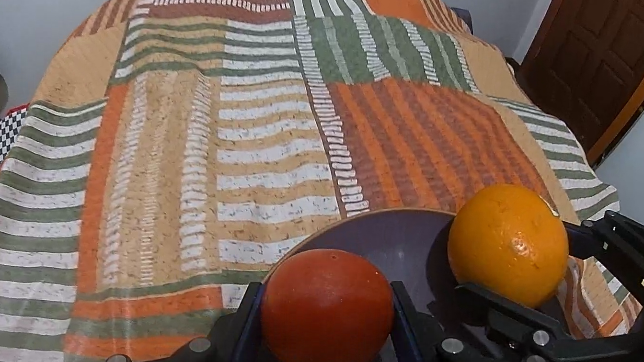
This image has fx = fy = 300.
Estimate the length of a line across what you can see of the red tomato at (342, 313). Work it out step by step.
Real size ≈ 4.5 cm
Endpoints: (261, 313), (393, 313)
Size in the image = 393 - 261 = 132 px
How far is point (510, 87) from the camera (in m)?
0.340
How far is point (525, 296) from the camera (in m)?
0.105
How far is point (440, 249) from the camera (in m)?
0.158
